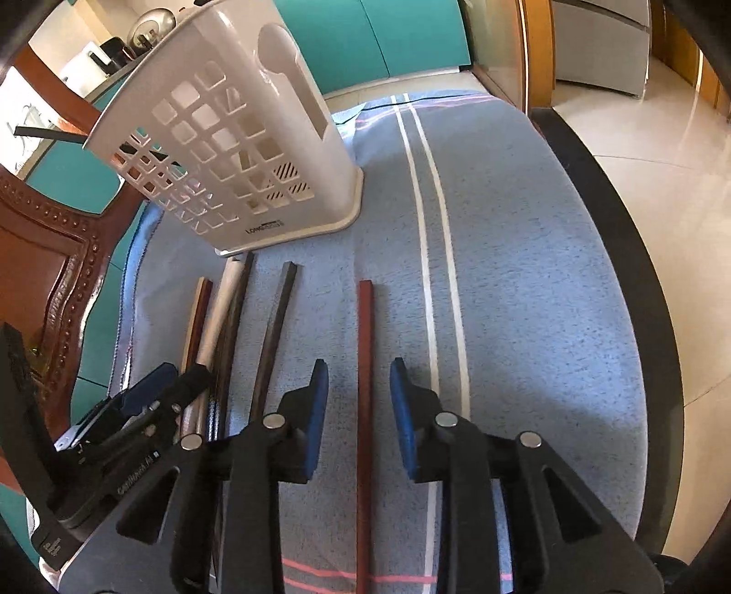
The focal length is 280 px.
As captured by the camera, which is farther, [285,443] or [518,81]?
[518,81]

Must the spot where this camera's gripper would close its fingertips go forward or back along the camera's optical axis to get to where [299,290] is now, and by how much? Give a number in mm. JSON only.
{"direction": "forward", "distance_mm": 48}

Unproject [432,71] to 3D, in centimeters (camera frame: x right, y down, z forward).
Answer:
(35.7, -112.9, 103.5)

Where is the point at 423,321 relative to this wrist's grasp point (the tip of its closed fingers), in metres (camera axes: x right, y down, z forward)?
(0.029, -0.024, 0.004)

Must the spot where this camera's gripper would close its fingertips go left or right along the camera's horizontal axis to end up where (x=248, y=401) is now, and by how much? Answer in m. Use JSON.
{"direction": "left", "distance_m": 0.073}

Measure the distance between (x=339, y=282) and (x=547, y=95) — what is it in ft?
3.935

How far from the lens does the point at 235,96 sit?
0.092 metres

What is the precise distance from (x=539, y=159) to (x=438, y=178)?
6.9cm

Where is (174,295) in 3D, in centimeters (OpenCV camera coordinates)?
(-18.2, -0.1, 23.0)

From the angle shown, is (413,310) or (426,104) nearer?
(413,310)

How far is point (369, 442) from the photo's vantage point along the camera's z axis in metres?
0.116

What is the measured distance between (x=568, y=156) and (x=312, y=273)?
94.6 cm

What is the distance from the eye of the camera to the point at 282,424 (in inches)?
3.01

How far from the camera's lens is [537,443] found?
0.062 m

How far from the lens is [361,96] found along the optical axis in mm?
1112

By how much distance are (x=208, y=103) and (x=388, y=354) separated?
14.8cm

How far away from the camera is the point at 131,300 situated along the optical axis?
0.235m

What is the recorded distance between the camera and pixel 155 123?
9.4 cm

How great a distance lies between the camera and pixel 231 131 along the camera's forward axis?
109 mm

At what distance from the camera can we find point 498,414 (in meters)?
0.099

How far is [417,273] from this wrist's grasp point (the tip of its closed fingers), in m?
0.059

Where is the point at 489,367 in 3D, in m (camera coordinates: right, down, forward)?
(0.055, 0.030, 0.109)

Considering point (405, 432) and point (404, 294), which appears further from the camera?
point (404, 294)

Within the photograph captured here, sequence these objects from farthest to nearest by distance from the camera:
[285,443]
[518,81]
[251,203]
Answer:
[518,81] > [251,203] > [285,443]

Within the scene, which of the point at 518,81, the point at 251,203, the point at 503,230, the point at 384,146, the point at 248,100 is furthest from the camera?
the point at 518,81

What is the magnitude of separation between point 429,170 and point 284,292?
0.412 feet

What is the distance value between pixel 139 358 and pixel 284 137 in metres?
0.250
